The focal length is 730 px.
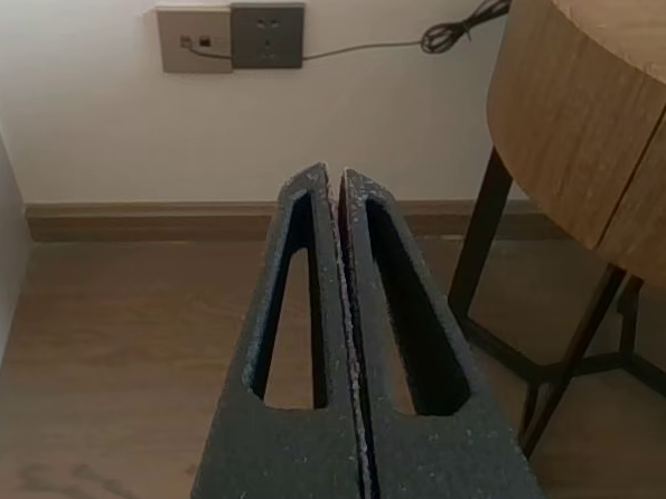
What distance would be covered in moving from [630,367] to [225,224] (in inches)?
23.88

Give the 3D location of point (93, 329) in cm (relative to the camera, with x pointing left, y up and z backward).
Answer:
(34.7, -11.5, -104.2)

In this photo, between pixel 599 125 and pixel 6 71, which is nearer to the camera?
pixel 599 125

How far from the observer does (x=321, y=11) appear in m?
0.873

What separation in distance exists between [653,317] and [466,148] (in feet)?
1.206

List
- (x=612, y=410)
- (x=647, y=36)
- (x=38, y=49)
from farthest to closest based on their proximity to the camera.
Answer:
(x=612, y=410) > (x=38, y=49) > (x=647, y=36)

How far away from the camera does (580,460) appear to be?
0.957 m

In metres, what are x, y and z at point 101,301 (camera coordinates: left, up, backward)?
(0.346, -0.077, -1.071)

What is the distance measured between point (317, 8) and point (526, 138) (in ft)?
1.229

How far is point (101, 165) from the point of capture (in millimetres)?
1049

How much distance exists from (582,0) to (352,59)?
1.385ft

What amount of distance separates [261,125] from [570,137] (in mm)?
542

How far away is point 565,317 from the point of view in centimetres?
110.2

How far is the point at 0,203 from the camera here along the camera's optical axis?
981 millimetres

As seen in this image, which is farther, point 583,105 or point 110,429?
point 110,429

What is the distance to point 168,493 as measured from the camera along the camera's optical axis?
0.904 meters

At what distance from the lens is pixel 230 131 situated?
101.5cm

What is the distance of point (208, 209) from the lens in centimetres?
113.3

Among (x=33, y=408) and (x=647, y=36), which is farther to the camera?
(x=33, y=408)

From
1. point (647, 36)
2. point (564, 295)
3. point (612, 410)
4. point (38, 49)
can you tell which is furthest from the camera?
point (564, 295)

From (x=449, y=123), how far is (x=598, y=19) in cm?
50.4

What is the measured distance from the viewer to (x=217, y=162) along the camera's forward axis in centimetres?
106.2

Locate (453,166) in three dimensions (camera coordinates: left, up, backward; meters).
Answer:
(-0.178, 0.126, -1.100)
